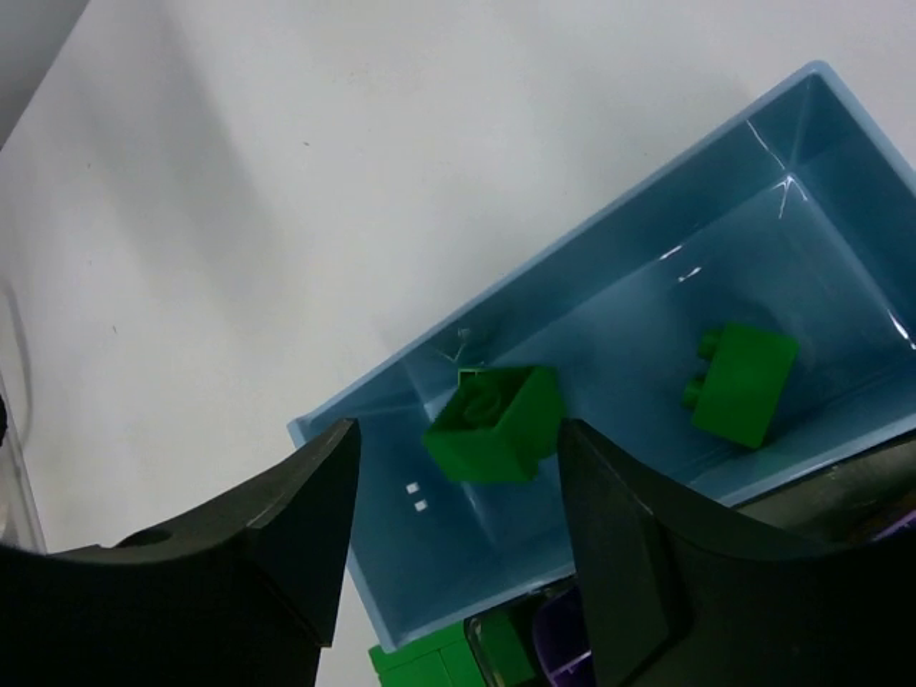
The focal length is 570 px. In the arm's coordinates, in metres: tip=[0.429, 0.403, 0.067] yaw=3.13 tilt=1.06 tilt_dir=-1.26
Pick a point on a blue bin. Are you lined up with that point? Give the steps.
Blue bin: pixel (777, 228)
Going straight down, the gripper lands at: (512, 429)
Gap right in the picture ~ 0.078 m
Gap up in the picture ~ 0.062 m
Picture right, in the arm's axes = (cos(yaw), sin(yaw)) = (cos(3.13), sin(3.13)) = (-1.000, 0.012)
Picture up, in the arm's axes = (-sin(yaw), cos(yaw)) = (-0.012, -1.000)
Move = gap right * picture right + gap up * picture up = 0.078 * (-1.000, 0.012) + 0.062 * (-0.012, -1.000) = (-0.079, -0.061) m
New position = tip + move = (0.429, 0.403) + (-0.079, -0.061) = (0.350, 0.342) m
Length of the move = sqrt((-0.079)**2 + (-0.061)**2) = 0.100 m
Lined up (within 0.02 m)? 0.100 >= 0.02, so no
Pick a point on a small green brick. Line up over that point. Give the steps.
Small green brick: pixel (733, 401)
Going straight down, the gripper lands at: (512, 429)
Gap right in the picture ~ 0.064 m
Gap up in the picture ~ 0.008 m
Picture right, in the arm's axes = (cos(yaw), sin(yaw)) = (cos(3.13), sin(3.13)) = (-1.000, 0.012)
Picture up, in the arm's axes = (-sin(yaw), cos(yaw)) = (-0.012, -1.000)
Move = gap right * picture right + gap up * picture up = 0.064 * (-1.000, 0.012) + 0.008 * (-0.012, -1.000) = (-0.064, -0.007) m
New position = tip + move = (0.429, 0.403) + (-0.064, -0.007) = (0.365, 0.396) m
Length of the move = sqrt((-0.064)**2 + (-0.007)**2) = 0.064 m
Lined up already (within 0.02 m)? 0.064 >= 0.02, so no
